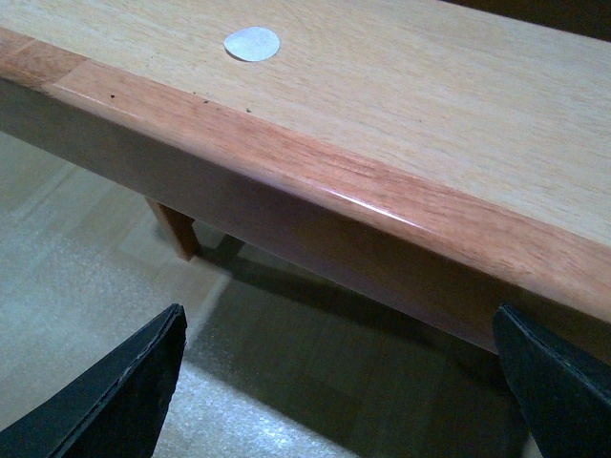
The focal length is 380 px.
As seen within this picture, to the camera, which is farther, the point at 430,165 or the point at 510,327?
the point at 430,165

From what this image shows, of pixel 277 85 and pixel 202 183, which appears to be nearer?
pixel 202 183

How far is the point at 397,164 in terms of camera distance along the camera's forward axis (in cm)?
13.9

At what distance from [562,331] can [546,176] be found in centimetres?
6.4

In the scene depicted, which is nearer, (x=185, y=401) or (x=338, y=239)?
(x=338, y=239)

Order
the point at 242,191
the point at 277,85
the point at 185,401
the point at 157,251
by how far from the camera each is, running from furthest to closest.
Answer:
1. the point at 157,251
2. the point at 185,401
3. the point at 277,85
4. the point at 242,191

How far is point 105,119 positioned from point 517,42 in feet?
0.61

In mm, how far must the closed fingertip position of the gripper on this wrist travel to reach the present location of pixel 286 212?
34

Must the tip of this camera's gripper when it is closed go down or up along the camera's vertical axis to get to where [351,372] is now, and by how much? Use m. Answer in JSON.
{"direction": "down", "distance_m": 0.250}

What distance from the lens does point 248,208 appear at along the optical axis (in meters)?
0.12

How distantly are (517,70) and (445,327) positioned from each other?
0.13m

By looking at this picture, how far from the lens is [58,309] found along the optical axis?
0.79m

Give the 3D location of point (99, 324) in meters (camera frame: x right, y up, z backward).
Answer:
(-0.422, -0.188, -0.773)

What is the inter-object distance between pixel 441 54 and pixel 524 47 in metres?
0.04

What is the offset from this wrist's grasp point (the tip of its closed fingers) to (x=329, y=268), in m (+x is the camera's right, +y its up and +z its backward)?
(0.000, 0.011, -0.026)

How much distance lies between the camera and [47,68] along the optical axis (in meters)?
0.13

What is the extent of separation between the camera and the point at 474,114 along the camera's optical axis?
15.5 centimetres

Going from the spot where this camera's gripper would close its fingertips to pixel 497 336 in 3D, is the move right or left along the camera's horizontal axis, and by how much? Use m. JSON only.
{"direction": "right", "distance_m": 0.043}

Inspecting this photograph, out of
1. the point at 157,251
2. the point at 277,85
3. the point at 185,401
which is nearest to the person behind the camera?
the point at 277,85

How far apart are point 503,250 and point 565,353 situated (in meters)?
0.03

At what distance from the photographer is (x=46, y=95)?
0.414 ft

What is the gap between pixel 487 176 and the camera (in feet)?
0.45

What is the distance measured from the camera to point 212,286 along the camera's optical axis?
823mm

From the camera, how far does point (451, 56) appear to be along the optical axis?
0.577 ft

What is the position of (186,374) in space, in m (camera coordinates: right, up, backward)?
(-0.231, -0.274, -0.733)

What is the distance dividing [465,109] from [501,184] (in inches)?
1.59

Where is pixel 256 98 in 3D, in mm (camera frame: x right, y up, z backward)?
(-20, 56, -156)
